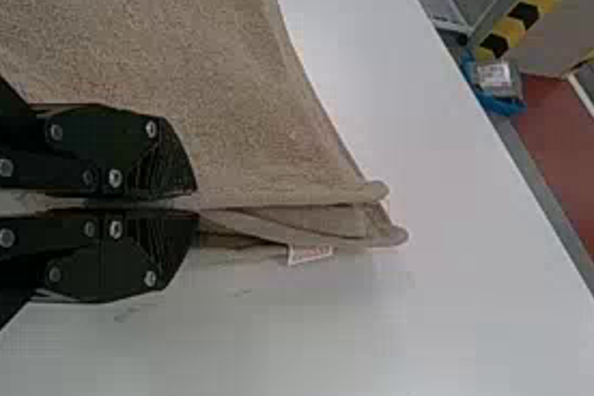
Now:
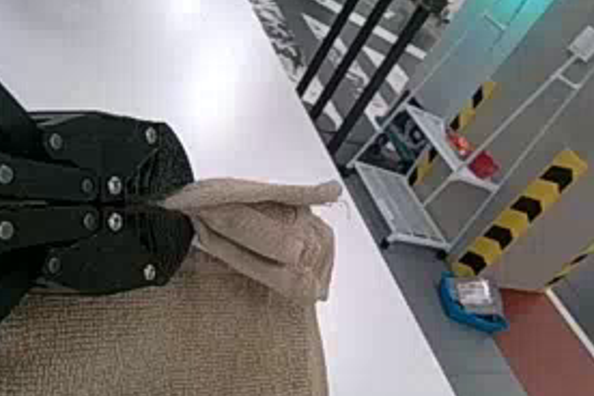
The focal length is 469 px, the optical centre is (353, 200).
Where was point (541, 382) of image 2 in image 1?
[553, 159]
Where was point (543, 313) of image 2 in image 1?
[562, 98]
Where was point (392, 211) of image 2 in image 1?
out of view
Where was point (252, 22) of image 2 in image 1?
out of view
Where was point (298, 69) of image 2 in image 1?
out of view
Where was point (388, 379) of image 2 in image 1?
[406, 63]
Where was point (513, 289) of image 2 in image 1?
[534, 74]
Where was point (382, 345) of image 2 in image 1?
[400, 38]
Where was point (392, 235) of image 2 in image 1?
hidden
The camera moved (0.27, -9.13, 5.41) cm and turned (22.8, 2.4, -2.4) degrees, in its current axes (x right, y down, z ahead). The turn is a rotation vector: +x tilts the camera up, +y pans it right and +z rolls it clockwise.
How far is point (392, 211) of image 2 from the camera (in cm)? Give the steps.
Same point in image 1: out of view, so can't triangulate
Depth by eye ~ 227.2 cm
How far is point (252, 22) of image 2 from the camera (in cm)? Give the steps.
Same point in image 1: out of view, so can't triangulate
Depth by eye ~ 84.2 cm
